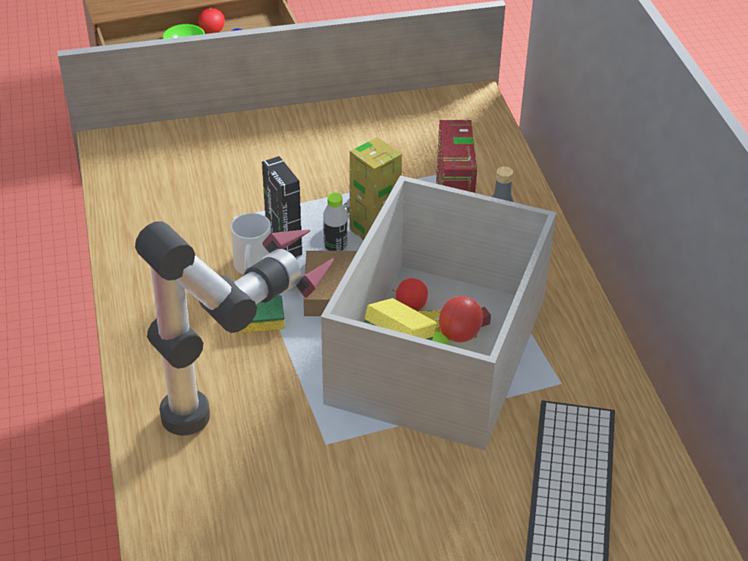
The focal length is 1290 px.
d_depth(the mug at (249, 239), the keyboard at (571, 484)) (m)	0.32
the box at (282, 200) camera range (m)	2.46
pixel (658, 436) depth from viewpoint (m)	2.25
